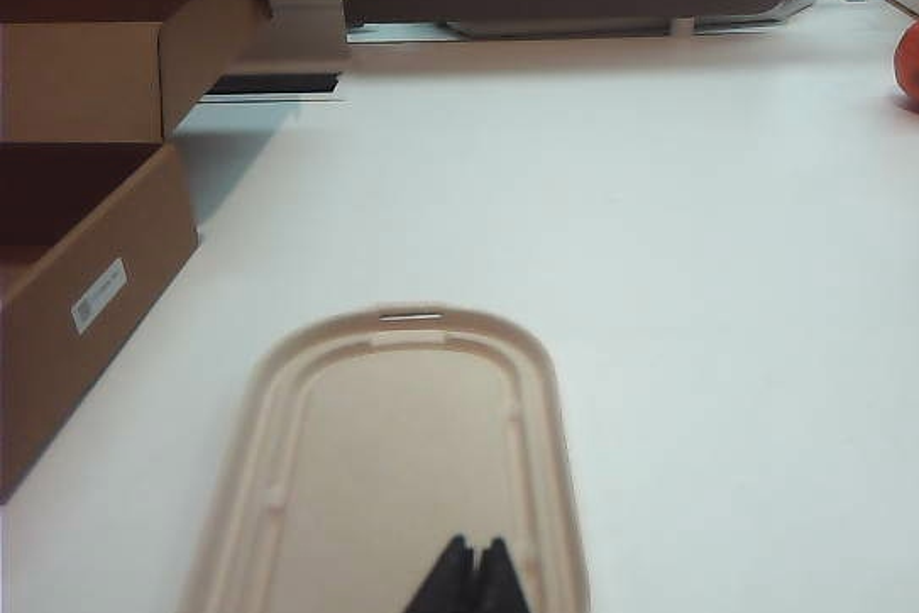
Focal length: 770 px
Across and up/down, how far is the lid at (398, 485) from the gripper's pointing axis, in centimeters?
left by 5.0 centimeters, down by 13.4 centimeters
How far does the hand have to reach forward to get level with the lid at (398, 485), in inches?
about 5.4 inches
